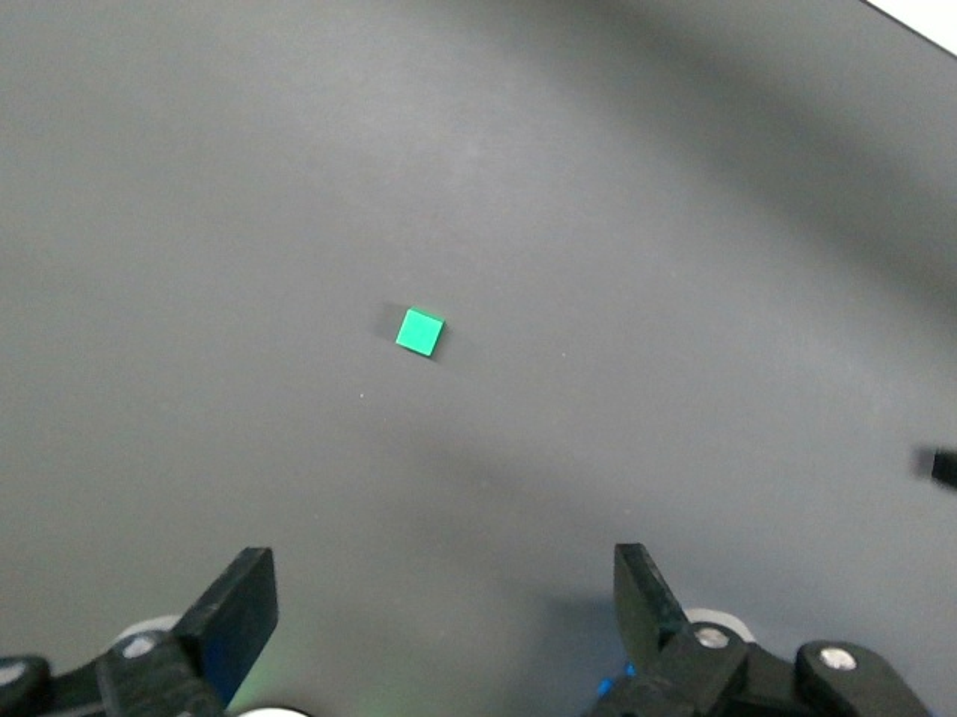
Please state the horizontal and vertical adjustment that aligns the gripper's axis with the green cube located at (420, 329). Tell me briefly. Roughly 52 millimetres to the left and 61 millimetres up.
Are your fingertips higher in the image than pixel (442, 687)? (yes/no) Yes.
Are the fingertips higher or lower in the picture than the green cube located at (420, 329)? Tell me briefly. In the picture, the fingertips appear lower than the green cube located at (420, 329).
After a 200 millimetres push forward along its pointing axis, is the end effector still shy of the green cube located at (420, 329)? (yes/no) Yes.
